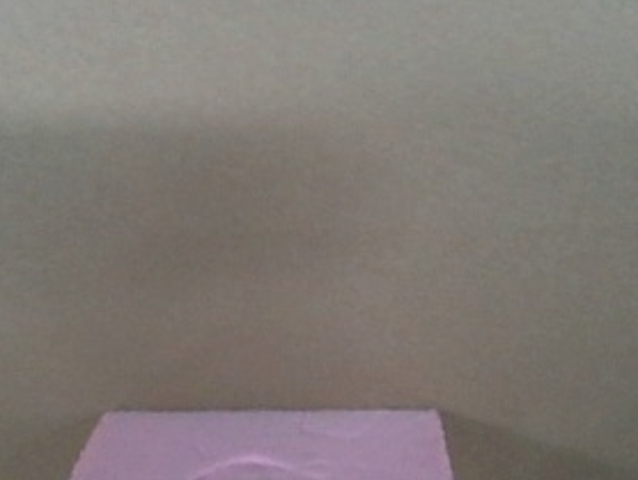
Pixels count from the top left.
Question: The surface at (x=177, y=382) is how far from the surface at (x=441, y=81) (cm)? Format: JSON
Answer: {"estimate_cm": 7.0}

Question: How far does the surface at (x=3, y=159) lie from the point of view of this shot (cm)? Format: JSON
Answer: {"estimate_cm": 15.0}

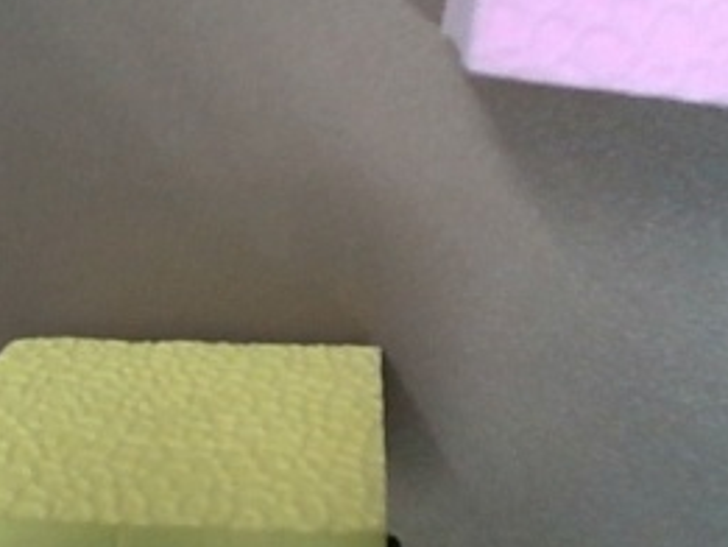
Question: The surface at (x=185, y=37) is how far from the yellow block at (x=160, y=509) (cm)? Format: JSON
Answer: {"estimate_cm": 7.6}

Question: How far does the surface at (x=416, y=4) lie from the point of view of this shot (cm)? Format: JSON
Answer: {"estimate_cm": 16.1}

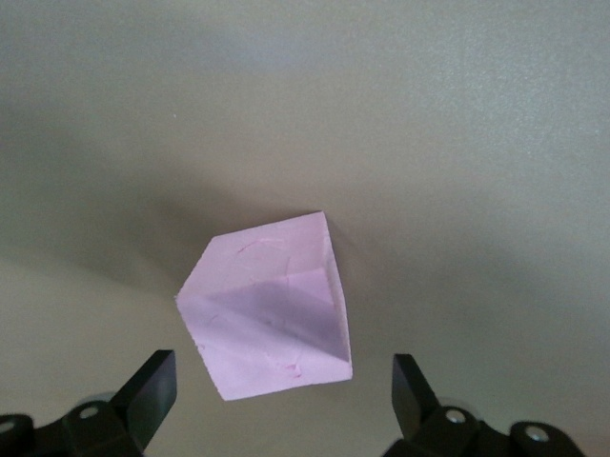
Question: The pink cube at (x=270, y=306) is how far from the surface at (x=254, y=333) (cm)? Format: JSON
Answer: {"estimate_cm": 1.5}

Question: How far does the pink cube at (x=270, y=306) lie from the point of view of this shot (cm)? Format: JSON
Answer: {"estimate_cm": 14.3}

